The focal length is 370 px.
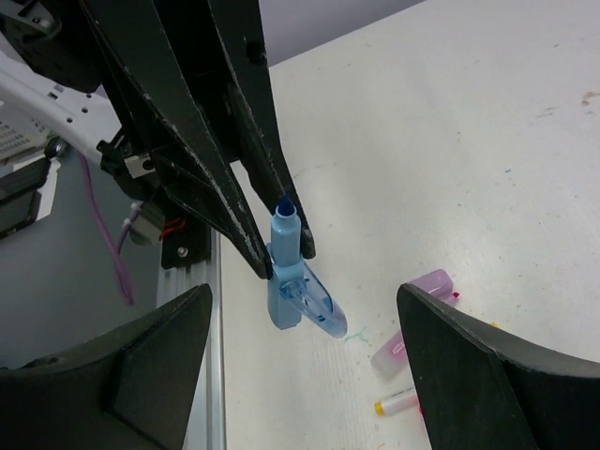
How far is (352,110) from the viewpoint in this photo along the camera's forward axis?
0.51 meters

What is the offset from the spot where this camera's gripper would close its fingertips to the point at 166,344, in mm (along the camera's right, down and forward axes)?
(-36, 13, -51)

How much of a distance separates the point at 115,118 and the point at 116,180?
6.7 cm

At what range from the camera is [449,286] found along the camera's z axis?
34.3 cm

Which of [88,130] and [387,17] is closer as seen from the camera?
[88,130]

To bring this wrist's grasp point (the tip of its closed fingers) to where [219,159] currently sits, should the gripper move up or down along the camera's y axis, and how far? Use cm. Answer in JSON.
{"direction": "up", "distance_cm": 4.4}

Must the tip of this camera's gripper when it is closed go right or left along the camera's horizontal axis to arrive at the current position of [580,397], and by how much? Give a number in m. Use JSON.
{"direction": "right", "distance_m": 0.038}

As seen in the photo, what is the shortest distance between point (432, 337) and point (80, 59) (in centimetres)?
25.3

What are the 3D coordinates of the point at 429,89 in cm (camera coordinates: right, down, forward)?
(16.2, -18.7, 48.5)

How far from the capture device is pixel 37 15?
0.732 ft

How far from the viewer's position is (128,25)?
11.9 cm

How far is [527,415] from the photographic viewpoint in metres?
0.06

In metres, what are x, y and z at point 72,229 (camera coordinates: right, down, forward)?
(-0.380, -0.003, 0.591)

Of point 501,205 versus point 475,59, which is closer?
point 501,205

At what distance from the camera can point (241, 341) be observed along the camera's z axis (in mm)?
400

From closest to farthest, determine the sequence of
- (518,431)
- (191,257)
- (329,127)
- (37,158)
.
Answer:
(518,431) < (191,257) < (329,127) < (37,158)

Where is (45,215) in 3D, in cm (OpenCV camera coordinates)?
(-45.7, -2.7, 63.5)

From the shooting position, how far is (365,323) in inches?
14.35

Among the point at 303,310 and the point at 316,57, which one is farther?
the point at 316,57

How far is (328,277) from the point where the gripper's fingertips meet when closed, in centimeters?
25.6

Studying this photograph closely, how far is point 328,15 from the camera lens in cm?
61.9

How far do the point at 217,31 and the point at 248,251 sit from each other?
0.08 metres

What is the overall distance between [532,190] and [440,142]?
11.8 centimetres

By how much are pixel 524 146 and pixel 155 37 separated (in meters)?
0.40

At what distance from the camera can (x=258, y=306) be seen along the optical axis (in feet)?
1.36

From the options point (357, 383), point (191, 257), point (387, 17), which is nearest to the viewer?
point (357, 383)

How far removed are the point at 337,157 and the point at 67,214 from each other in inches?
18.47
